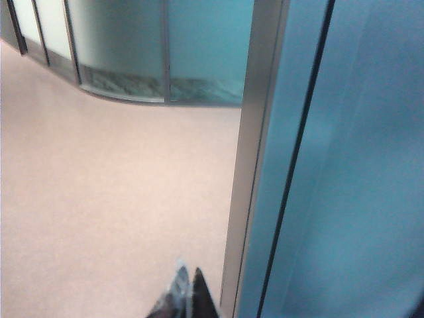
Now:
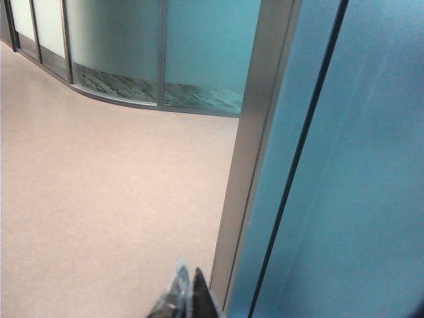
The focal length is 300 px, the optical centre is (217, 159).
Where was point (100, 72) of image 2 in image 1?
[106, 71]
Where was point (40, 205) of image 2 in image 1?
[60, 208]
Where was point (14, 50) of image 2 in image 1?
[22, 55]
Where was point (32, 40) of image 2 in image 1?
[39, 43]
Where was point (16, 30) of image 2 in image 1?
[22, 34]
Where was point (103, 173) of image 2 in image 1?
[116, 173]
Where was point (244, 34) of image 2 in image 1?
[247, 23]
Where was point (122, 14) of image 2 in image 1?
[124, 12]
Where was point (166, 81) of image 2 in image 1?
[172, 76]
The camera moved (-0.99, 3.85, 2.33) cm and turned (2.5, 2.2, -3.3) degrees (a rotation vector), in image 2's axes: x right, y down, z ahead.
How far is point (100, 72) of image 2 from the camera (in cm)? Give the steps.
In image 1: (106, 71)
Lens distortion: small
Corrected for the turn = (106, 71) rotated by (-2.5, -2.2, 3.3) degrees = (99, 77)
Shift in y = 77 − 72 = 5 px, too small to triangulate
Depth by eye ≈ 230.0 cm
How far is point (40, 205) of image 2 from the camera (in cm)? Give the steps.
In image 1: (60, 208)
Lens distortion: small
Corrected for the turn = (60, 208) rotated by (-2.5, -2.2, 3.3) degrees = (41, 213)
Shift in y = 213 − 205 = 8 px, too small to triangulate
Depth by eye ≈ 130.0 cm
